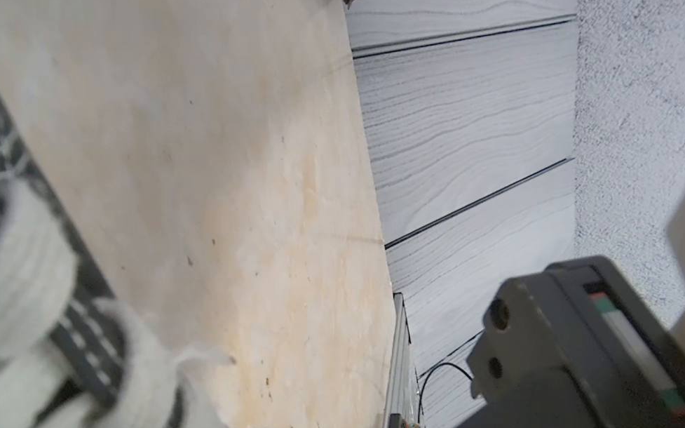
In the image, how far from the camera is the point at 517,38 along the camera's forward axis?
56.8 cm

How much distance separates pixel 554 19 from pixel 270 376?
0.483 meters

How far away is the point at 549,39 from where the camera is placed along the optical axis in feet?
1.856

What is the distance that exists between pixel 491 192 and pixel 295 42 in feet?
1.205

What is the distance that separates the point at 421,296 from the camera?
2.218ft

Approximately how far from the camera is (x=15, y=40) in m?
0.098

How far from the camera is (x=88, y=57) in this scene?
0.122m

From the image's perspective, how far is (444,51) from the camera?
57.5 cm

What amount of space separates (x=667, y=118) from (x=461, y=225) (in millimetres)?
208

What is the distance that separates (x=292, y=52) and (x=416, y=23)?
28.3cm

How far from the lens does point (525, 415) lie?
95 mm

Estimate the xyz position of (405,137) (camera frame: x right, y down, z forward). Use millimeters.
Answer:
(67, -76, 606)

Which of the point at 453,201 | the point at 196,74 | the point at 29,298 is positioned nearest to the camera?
the point at 29,298

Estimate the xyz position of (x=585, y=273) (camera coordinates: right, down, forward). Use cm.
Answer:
(5.3, 1.4, 11.9)

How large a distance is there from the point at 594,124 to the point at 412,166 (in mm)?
180

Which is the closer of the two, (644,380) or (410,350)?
(644,380)

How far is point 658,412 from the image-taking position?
9.4cm

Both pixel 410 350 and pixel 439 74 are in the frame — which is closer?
pixel 439 74

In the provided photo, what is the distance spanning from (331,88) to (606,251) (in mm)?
400

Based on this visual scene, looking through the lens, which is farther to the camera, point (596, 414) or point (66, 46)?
point (66, 46)

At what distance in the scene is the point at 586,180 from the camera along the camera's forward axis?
1.994 ft

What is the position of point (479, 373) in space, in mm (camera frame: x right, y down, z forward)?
(37, 42, 136)

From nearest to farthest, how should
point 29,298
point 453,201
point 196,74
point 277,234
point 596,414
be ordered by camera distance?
point 29,298 → point 596,414 → point 196,74 → point 277,234 → point 453,201
